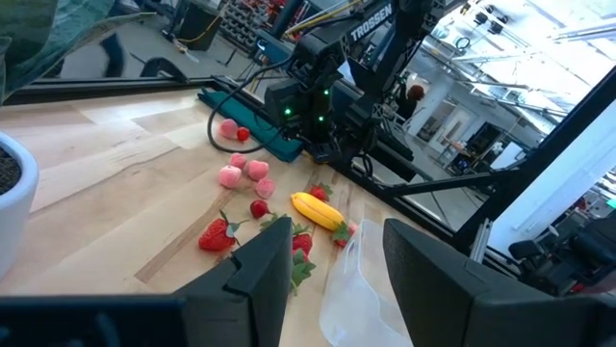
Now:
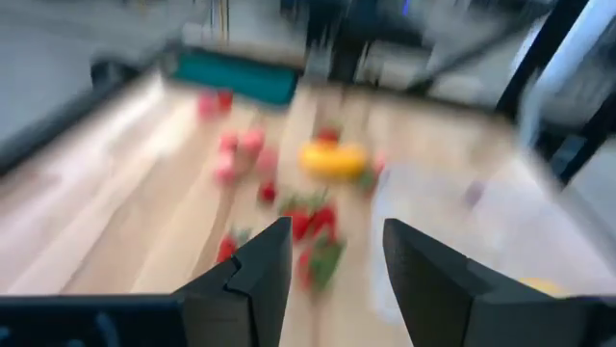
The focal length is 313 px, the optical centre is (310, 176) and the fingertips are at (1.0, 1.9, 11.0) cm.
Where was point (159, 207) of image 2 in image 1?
[167, 178]
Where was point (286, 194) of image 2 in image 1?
[274, 215]
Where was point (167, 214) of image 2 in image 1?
[172, 185]
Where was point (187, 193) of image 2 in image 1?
[193, 179]
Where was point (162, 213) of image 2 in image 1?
[168, 183]
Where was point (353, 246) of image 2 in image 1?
[315, 278]
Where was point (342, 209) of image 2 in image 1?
[314, 246]
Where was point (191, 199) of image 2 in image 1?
[195, 184]
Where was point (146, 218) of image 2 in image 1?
[154, 180]
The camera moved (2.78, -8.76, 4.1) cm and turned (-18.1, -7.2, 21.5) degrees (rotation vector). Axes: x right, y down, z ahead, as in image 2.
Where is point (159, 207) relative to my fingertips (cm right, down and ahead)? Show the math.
Match in image 1: (167, 178)
Lens distortion: small
With the camera's turn undone = (167, 178) rotated by (18.1, 7.2, -21.5) degrees = (201, 126)
Disparity in y = 126 - 207 = -81 px
Pixels from centre = 126 - 176 = -50 px
Depth = (focal length * move down - pixels from centre * move ahead) / disparity = (313 * (-8.76) - (-50) * 4.1) / (-81) = (-2741.88 - (-205)) / (-81) = -2536.88 / (-81) = 31.3 cm
Right of the camera ~ -15.3 cm
Down from the camera ~ 3.1 cm
Offset = (right, down, depth) - fingertips = (-15.3, 3.1, 31.3) - (1.0, 1.9, 11.0) = (-16.3, 1.2, 20.3) cm
Between the fingers? no
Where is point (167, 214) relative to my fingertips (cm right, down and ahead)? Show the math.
Match in image 1: (172, 185)
Lens distortion: small
With the camera's turn undone = (172, 185) rotated by (18.1, 7.2, -21.5) degrees = (209, 130)
Disparity in y = 130 - 214 = -84 px
Pixels from centre = 130 - 176 = -46 px
Depth = (focal length * move down - pixels from centre * move ahead) / disparity = (313 * (-8.76) - (-46) * 4.1) / (-84) = (-2741.88 - (-188.6)) / (-84) = -2553.28 / (-84) = 30.4 cm
Right of the camera = (x - centre x) * depth / focal length = (167 - 310) * 30.4 / 313 = -13.9 cm
Down from the camera = (y - centre y) * depth / focal length = (214 - 176) * 30.4 / 313 = 3.7 cm
Offset = (right, down, depth) - fingertips = (-13.9, 3.7, 30.4) - (1.0, 1.9, 11.0) = (-14.9, 1.8, 19.4) cm
Between the fingers? no
